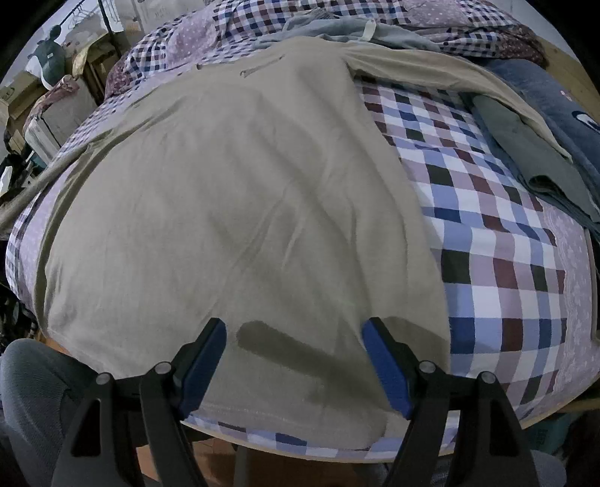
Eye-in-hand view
Which of the surface at (309, 430) and the surface at (140, 157) is the camera farther from? Answer: the surface at (140, 157)
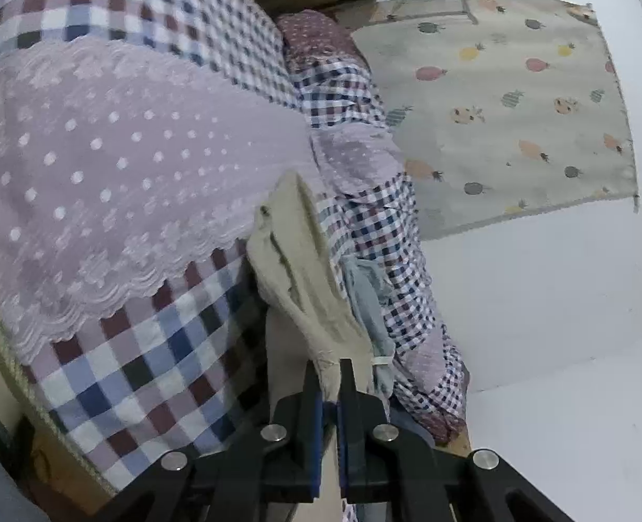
Which of the surface at (573, 451) and the surface at (318, 247) is the camera farther from? Answer: the surface at (573, 451)
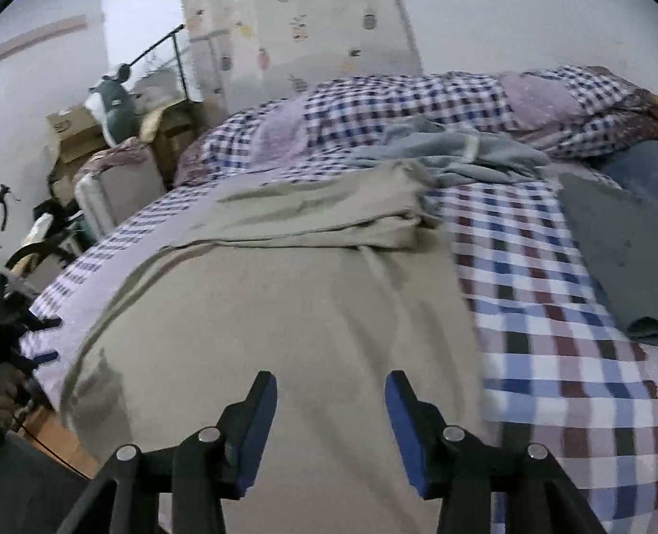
Which of the surface at (546, 159) and the surface at (346, 416) is the camera farther from? Answer: the surface at (546, 159)
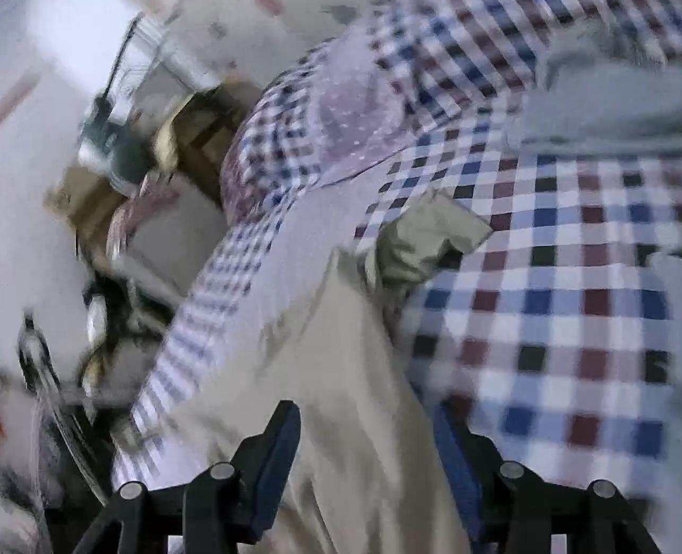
Which of the surface at (283, 550) and the surface at (220, 361) is the camera farther from? Answer: the surface at (220, 361)
